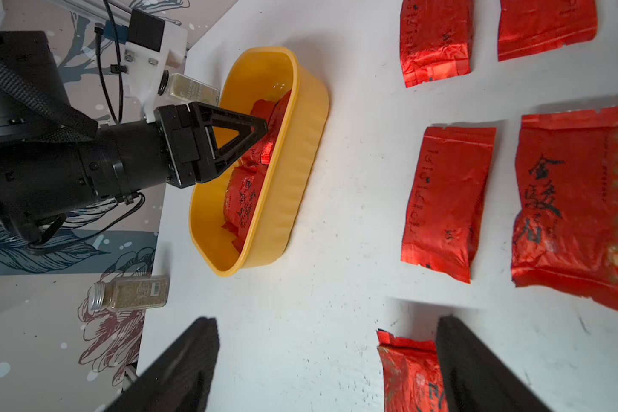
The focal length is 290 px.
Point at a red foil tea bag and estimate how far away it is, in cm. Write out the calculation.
Pixel: (580, 172)
Endpoints: (575, 294), (582, 111)
Size in the image = sqrt((582 - 575)^2 + (294 - 111)^2) = 183 px
Actual size: about 9.7 cm
Distance from the camera = focal length * actual size / size in the image = 290 * 9.7 / 183 = 15.4 cm
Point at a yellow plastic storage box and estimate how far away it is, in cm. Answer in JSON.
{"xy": [267, 73], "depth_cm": 39.6}
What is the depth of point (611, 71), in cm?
17.4
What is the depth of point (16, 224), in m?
0.20
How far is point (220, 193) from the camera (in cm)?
41.5
